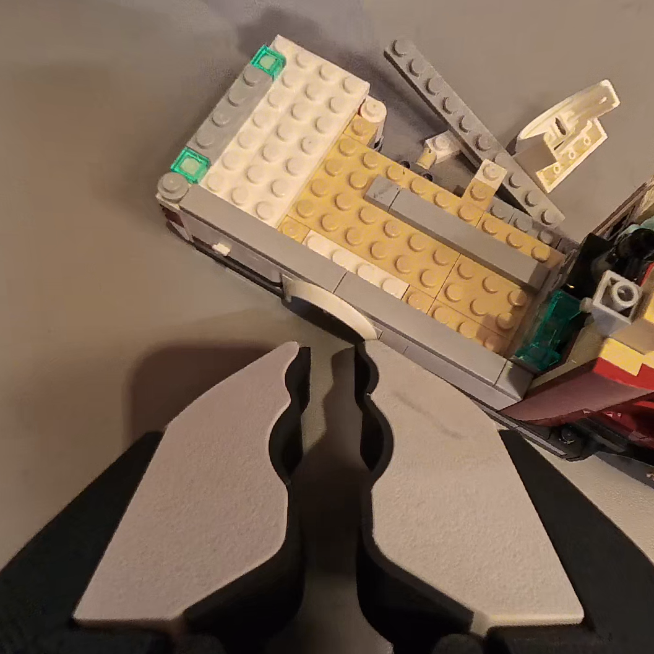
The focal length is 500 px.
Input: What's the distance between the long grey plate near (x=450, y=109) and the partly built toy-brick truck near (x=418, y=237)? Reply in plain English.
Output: About 0.049 meters, straight-line.
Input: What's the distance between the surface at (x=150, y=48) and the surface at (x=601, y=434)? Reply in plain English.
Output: About 0.192 meters, straight-line.
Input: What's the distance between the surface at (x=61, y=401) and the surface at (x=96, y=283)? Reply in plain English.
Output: About 0.038 meters, straight-line.
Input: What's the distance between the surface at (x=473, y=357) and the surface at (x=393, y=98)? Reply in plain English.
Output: About 0.105 meters, straight-line.
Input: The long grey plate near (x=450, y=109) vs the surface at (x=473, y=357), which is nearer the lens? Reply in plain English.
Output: It looks like the surface at (x=473, y=357) is nearer.
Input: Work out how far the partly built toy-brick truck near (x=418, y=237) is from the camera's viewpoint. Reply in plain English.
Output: Estimated at 0.148 meters.
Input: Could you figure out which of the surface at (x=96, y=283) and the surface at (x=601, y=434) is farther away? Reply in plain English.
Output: The surface at (x=96, y=283) lies farther out.
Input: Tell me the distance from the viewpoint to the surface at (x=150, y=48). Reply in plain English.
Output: It's 0.187 meters away.
